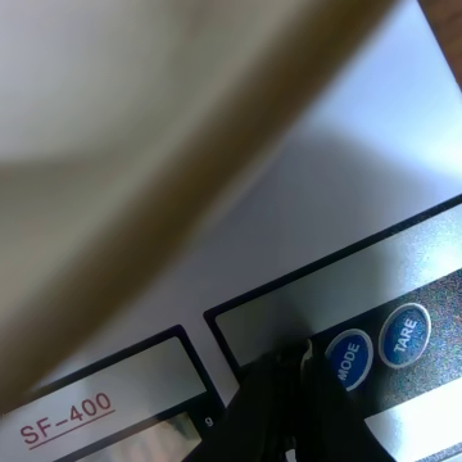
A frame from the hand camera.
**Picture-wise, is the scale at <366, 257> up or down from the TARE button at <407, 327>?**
up

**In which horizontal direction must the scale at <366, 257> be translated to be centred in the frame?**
left

